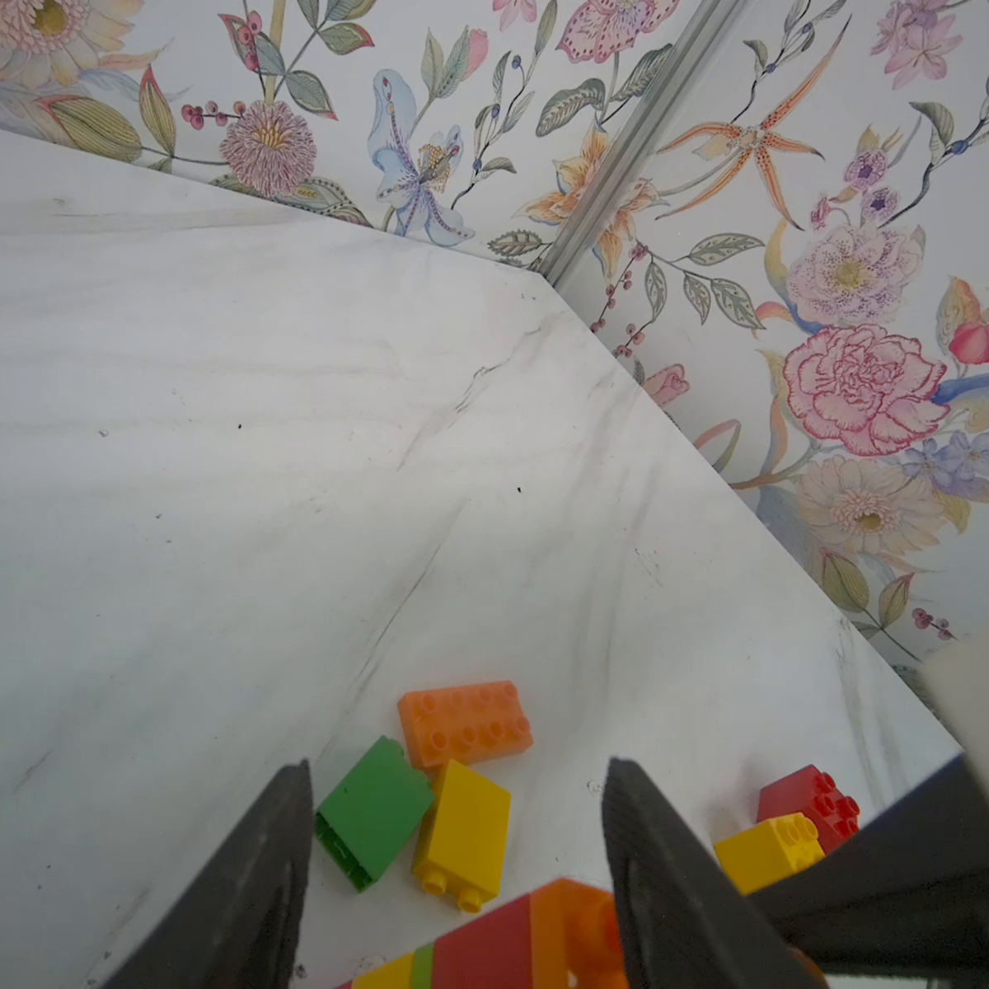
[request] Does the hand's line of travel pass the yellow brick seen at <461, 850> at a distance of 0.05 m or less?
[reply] nope
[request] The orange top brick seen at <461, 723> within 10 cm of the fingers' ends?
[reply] nope
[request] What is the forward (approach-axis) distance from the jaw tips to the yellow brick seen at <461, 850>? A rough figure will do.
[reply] 7 cm
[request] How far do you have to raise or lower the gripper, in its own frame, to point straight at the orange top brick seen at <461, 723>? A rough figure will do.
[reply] down by 12 cm
